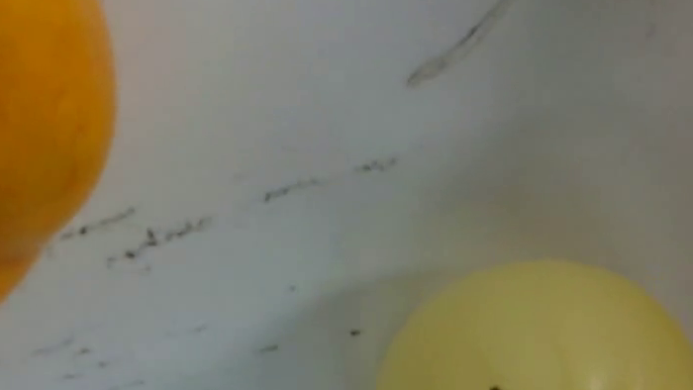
Operator: 200mm — is the spot at pixel <286, 140> closer than that to the camera?
Robot: Yes.
Operator: Next: the spot at pixel <461, 369> or the spot at pixel <580, 20>, which is closer to the camera?
Robot: The spot at pixel <461, 369>.
Operator: What depth does the camera see the spot at pixel <148, 226> at?
Robot: Roughly 153mm.
